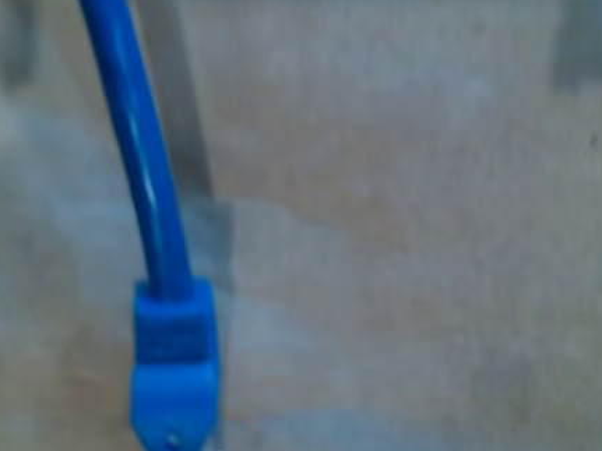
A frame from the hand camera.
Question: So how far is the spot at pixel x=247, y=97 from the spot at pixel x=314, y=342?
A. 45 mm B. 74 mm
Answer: A

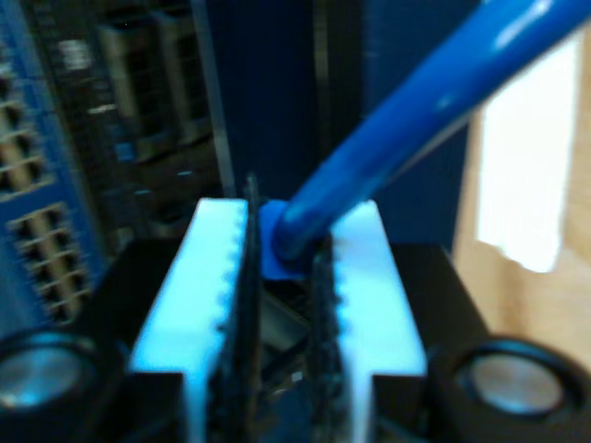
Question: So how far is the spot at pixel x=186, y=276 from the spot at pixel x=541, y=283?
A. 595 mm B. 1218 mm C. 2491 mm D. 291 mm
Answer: D

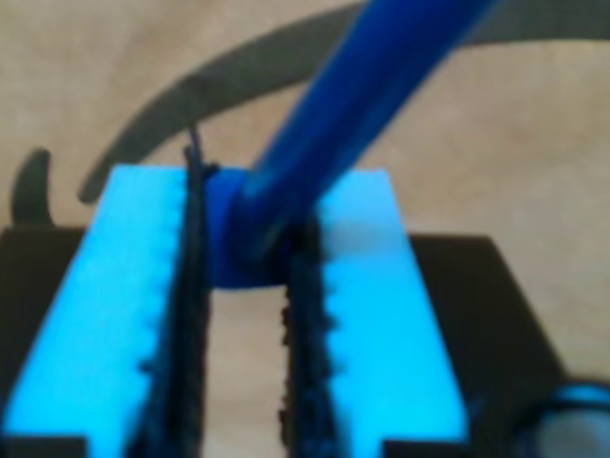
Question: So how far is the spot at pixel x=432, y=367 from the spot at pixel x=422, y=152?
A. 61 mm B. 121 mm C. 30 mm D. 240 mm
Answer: D

